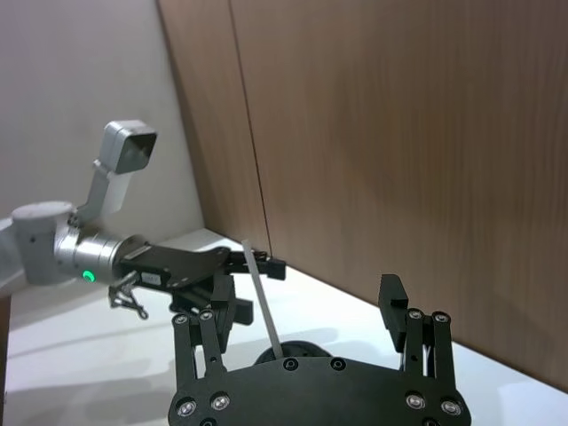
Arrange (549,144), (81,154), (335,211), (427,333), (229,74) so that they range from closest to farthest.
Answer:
(427,333) → (549,144) → (335,211) → (229,74) → (81,154)

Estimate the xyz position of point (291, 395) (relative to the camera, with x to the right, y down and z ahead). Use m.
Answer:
(0.002, 0.058, 0.109)

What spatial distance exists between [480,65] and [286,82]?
0.35 m

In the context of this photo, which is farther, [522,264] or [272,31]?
[272,31]

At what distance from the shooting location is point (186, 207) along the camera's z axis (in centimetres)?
105.1

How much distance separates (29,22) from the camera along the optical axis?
735 millimetres

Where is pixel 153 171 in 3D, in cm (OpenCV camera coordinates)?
(-36.6, -11.5, 96.7)

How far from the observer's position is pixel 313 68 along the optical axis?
0.57 m

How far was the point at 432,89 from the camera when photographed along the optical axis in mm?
408

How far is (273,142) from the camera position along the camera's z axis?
71.7cm

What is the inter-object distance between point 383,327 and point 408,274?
87 mm

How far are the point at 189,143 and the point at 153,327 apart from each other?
1.986 ft

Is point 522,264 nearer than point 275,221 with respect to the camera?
Yes

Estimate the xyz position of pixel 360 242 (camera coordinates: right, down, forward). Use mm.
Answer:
(126, 50, 584)

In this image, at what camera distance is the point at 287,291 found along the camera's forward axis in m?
0.63

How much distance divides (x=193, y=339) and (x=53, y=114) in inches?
34.49

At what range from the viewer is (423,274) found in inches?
19.32

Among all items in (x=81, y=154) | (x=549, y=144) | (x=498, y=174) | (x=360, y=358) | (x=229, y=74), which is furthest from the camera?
(x=81, y=154)

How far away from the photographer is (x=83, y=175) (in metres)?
0.87

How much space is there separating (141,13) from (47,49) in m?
0.23

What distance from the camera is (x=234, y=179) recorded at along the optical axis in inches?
33.95

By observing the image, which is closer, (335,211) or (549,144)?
(549,144)

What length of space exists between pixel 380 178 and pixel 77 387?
49.8 centimetres
